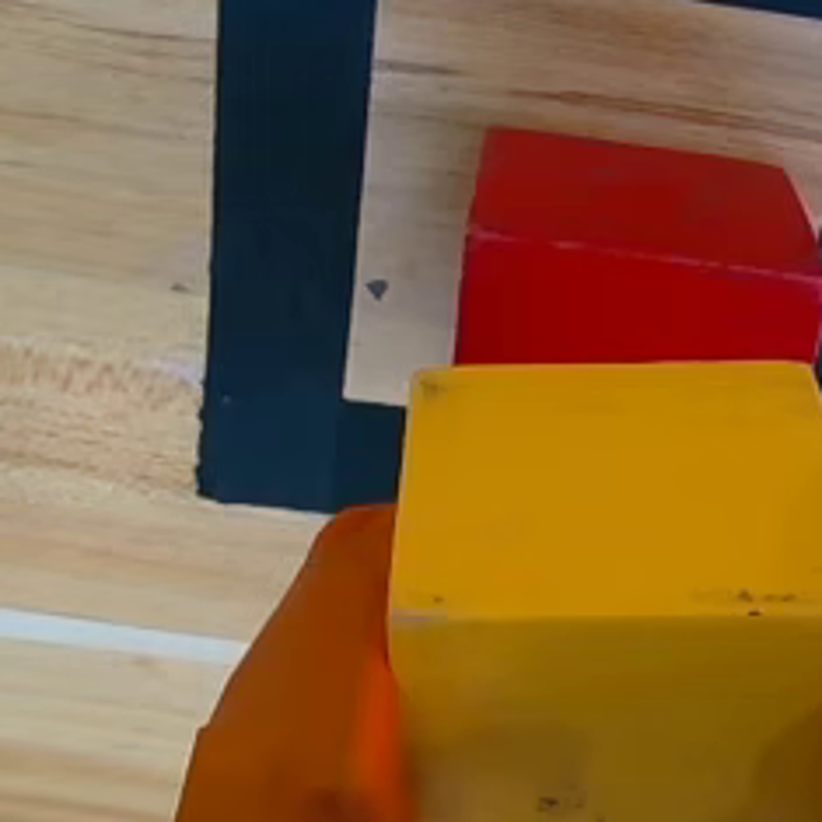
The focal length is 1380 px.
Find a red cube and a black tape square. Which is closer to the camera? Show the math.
Red cube: pixel (638, 246), depth ≈ 14.5 cm
Black tape square: pixel (299, 134), depth ≈ 18.0 cm
Depths: 14.5 < 18.0
Answer: red cube
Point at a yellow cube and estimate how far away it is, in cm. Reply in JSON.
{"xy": [638, 557], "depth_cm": 12.0}
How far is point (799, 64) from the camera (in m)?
0.174
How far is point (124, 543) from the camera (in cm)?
21.3
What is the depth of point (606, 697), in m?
0.120
